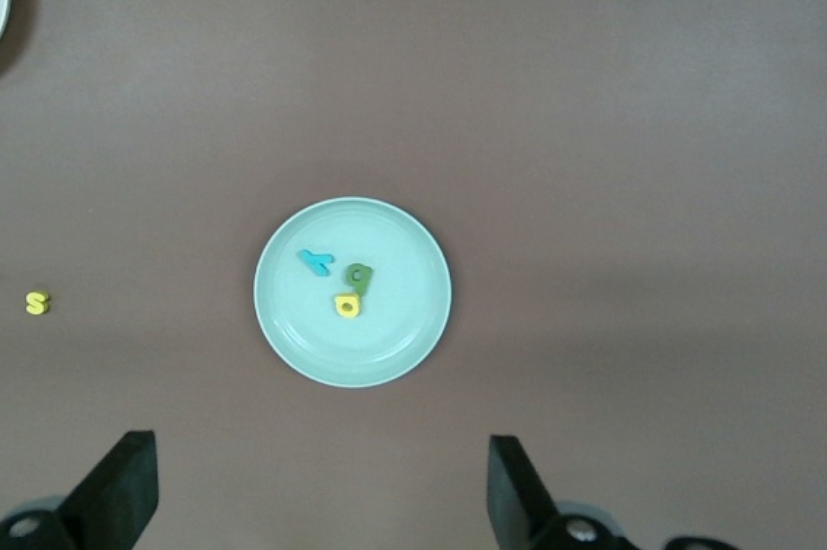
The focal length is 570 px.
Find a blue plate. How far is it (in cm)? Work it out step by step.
Pixel: (366, 349)
Edges: (254, 292), (450, 292)
Size in pixels = 450 - 254 = 196 px
True size ≈ 19.8 cm
Depth = focal length · true size / size in pixels = 570 · 19.8 / 196 = 57.6 cm
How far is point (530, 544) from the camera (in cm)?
11.1
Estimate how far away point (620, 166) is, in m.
0.556
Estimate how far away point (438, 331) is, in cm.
57.1
